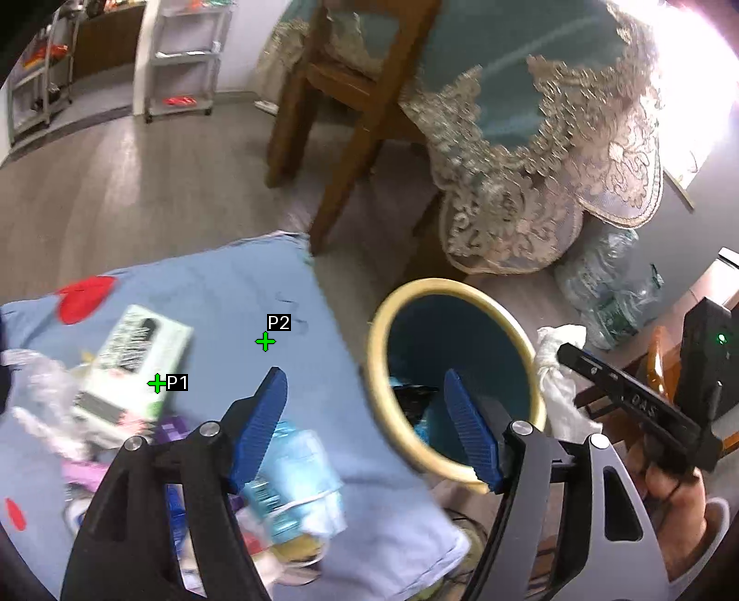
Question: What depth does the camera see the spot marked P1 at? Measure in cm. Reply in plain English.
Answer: The spot marked P1 is at a depth of 17.1 cm.

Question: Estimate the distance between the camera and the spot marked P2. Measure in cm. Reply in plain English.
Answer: The depth of the spot marked P2 is 26.4 cm.

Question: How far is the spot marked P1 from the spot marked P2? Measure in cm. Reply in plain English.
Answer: In the real scene, the spot marked P1 and the spot marked P2 are separated by 11.6 cm, point to point.

